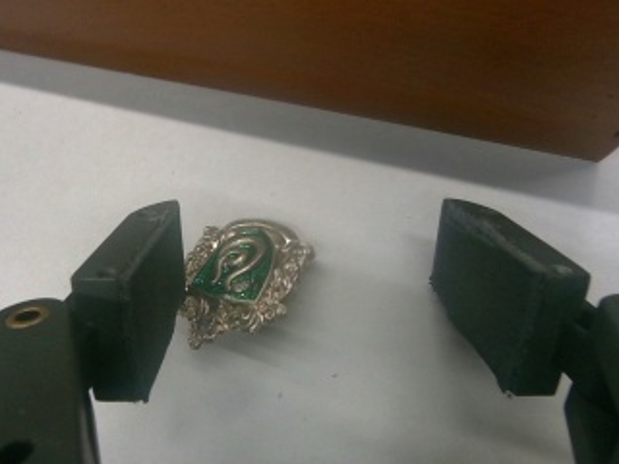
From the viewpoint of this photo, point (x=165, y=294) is 0.081 m away.
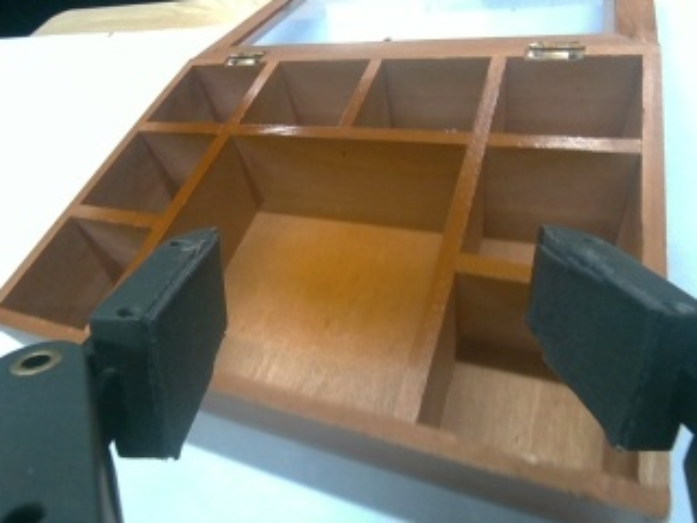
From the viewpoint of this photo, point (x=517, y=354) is 0.190 m away.
